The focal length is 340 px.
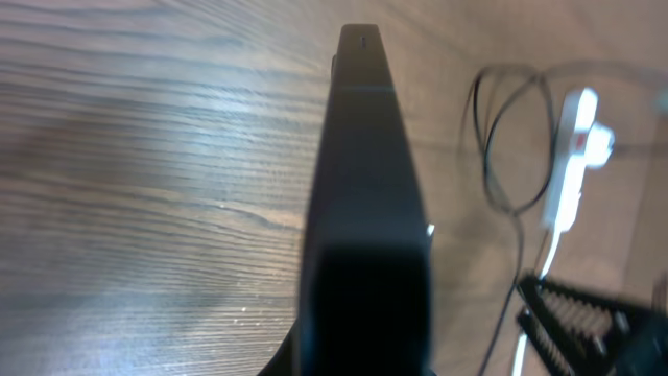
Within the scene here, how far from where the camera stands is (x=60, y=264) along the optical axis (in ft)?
0.678

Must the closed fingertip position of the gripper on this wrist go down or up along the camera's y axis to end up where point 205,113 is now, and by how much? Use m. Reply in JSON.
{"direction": "up", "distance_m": 0.088}

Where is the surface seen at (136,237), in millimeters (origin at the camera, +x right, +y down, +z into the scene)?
(-134, 33, 227)

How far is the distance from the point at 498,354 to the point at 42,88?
604 mm

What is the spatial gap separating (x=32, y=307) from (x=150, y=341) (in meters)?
0.073

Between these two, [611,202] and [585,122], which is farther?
[611,202]

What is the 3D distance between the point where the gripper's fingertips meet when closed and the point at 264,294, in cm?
20.5

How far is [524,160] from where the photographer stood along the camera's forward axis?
1.577ft

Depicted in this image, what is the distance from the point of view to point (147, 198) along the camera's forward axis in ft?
0.750

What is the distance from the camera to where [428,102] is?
36.3 centimetres

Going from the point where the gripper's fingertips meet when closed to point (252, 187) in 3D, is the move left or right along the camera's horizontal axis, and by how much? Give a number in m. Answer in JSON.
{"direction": "left", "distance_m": 0.064}

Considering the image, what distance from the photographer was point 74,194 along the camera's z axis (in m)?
0.207

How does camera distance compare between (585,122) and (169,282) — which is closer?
(169,282)

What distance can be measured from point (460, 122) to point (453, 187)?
7.6cm

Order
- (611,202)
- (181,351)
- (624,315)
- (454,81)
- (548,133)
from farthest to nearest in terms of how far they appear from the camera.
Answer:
1. (611,202)
2. (548,133)
3. (454,81)
4. (181,351)
5. (624,315)

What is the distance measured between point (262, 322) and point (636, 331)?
261 millimetres

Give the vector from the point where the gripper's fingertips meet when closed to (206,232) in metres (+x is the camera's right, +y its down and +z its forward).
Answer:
(-0.095, -0.001, 0.157)

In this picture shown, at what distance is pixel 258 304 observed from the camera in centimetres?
28.2

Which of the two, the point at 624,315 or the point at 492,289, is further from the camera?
the point at 492,289

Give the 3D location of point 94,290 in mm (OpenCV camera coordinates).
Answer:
(-156, 66, 218)

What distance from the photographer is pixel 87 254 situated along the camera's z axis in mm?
213

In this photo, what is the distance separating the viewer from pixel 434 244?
1.296ft

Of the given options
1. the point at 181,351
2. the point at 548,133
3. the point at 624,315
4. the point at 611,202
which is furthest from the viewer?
the point at 611,202

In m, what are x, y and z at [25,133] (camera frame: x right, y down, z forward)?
(-0.176, -0.032, 0.191)

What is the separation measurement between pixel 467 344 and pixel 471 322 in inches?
1.20

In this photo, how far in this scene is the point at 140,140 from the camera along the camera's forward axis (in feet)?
0.730

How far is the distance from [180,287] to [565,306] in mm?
280
